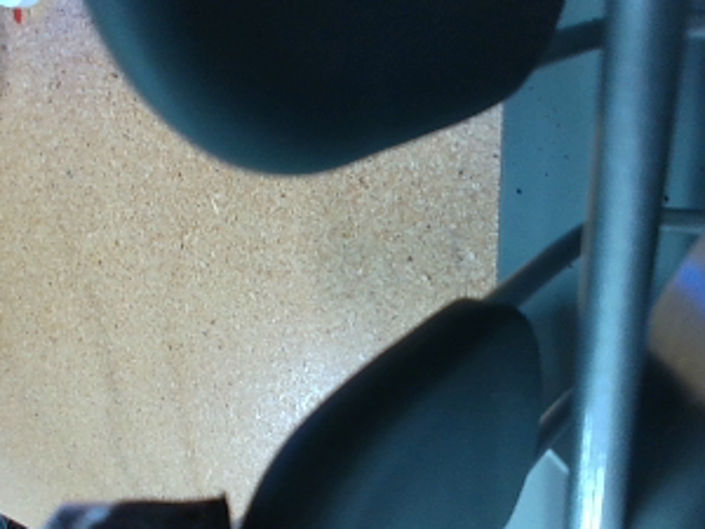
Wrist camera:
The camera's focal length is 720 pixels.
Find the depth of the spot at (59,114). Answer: 33.4 cm
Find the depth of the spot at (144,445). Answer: 40.6 cm
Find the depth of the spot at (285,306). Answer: 30.5 cm
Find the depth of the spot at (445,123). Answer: 6.9 cm
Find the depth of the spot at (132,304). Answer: 36.2 cm
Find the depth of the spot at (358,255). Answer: 27.3 cm
